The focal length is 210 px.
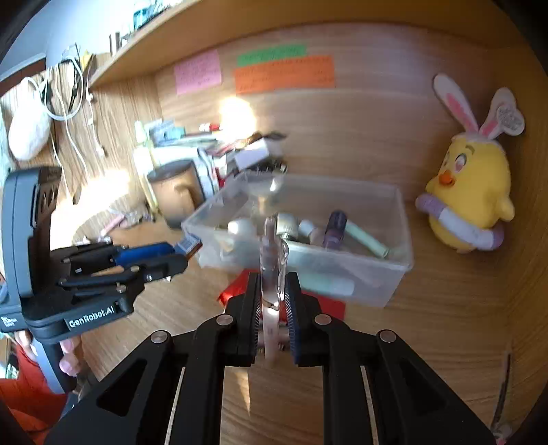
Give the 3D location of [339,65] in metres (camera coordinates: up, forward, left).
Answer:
(0.279, 0.273, -0.121)

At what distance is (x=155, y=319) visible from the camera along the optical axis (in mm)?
221

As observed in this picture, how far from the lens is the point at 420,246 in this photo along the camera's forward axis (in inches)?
10.24

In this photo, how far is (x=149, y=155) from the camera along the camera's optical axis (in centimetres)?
35.2

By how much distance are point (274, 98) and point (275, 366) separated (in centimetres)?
43.0

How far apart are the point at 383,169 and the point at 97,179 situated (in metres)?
0.621

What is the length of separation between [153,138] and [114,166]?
4.89 inches

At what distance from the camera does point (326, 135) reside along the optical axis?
1.201 feet

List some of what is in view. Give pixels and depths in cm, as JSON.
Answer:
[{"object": "pale pen", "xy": [271, 270], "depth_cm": 11.2}]

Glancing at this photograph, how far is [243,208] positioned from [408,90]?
0.367m

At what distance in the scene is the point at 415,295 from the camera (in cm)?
20.1

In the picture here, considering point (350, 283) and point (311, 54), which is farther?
point (311, 54)

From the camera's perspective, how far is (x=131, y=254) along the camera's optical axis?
15.8 cm

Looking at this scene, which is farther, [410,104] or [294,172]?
[294,172]

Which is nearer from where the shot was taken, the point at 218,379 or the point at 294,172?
the point at 218,379

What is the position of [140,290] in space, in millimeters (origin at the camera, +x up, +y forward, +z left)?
(-43, 118, 87)

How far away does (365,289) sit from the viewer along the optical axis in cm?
19.3

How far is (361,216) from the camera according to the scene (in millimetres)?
313
